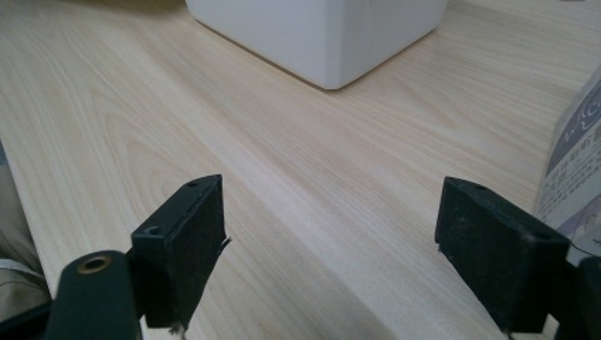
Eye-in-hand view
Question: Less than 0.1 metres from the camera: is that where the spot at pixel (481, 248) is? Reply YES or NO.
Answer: YES

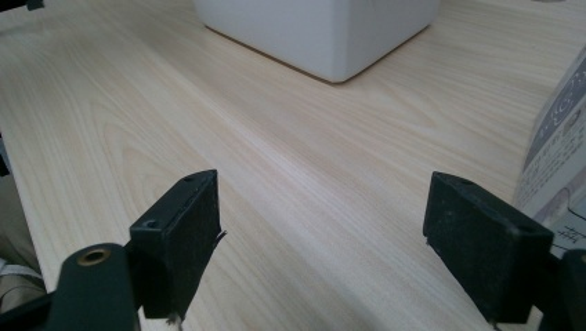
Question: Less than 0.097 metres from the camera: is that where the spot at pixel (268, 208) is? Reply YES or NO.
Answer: NO

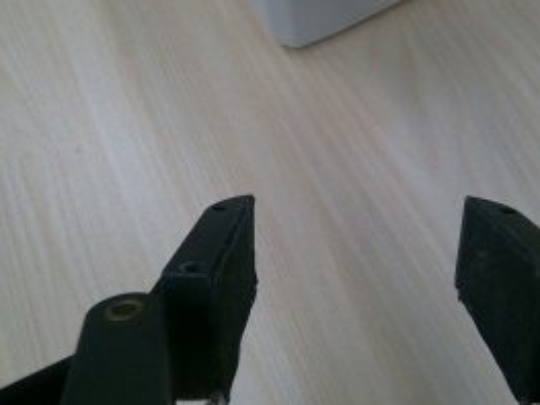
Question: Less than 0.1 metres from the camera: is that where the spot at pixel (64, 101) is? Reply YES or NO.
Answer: NO

